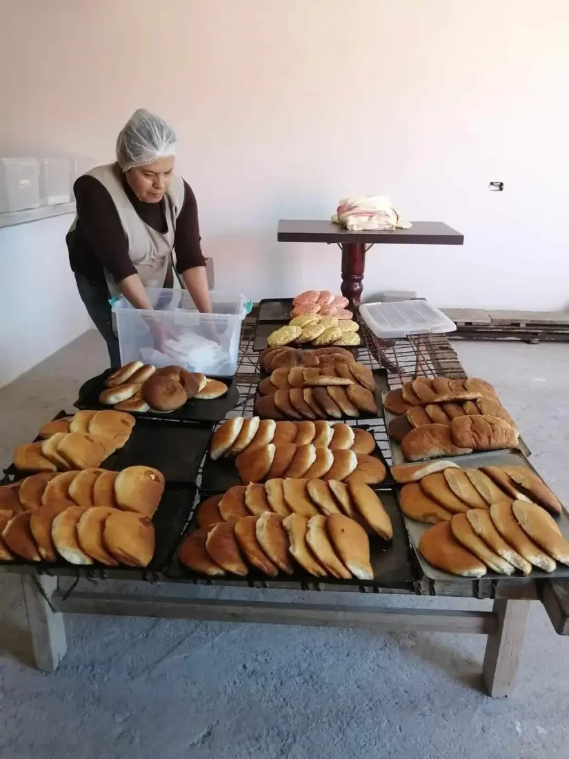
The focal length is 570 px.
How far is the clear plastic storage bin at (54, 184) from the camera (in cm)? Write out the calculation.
Opposite edges: (55, 157), (55, 204)
Physical span ~ 32.8 cm
Span in the image = 204 - 157 = 47 px
Distance from the camera = focal length * physical span / span in the image = 570 * 32.8 / 47 = 397.8 cm
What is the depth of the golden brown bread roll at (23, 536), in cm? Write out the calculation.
Opposite edges: (23, 511), (34, 561)
Physical span ~ 11.2 cm
Span in the image = sqrt((34 - 23)**2 + (561 - 511)**2) = 51 px
Distance from the camera = focal length * physical span / span in the image = 570 * 11.2 / 51 = 125.2 cm
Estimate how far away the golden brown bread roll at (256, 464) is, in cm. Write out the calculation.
Opposite edges: (235, 464), (275, 453)
Physical span ~ 10.7 cm
Span in the image = sqrt((275 - 235)**2 + (464 - 453)**2) = 41 px
Distance from the camera = focal length * physical span / span in the image = 570 * 10.7 / 41 = 148.8 cm
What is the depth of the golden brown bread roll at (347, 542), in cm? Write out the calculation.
Opposite edges: (338, 513), (368, 580)
Physical span ~ 15.5 cm
Span in the image = sqrt((368 - 338)**2 + (580 - 513)**2) = 73 px
Distance from the camera = focal length * physical span / span in the image = 570 * 15.5 / 73 = 121.0 cm
